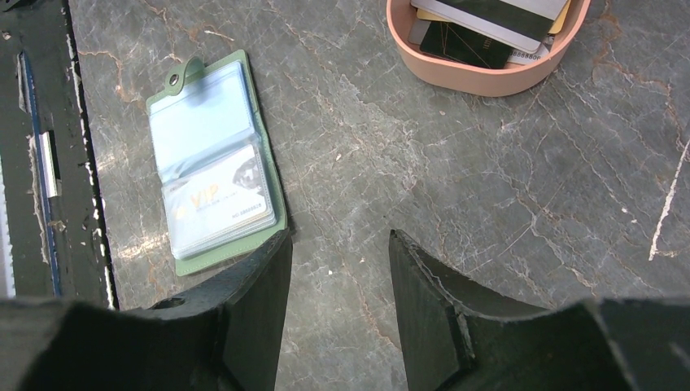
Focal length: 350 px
[request] The point at (581, 110) — depth?
a. 20.2 centimetres
b. 36.9 centimetres
c. 67.6 centimetres
[reply] a.
[request] The point at (66, 132): more than 70 centimetres from the lens or not?
a. No
b. Yes
[reply] a.
[request] How far off is the point at (637, 363) from whoever took this picture?
a. 3.0 centimetres
b. 4.4 centimetres
c. 6.6 centimetres
d. 2.0 centimetres
[reply] a.
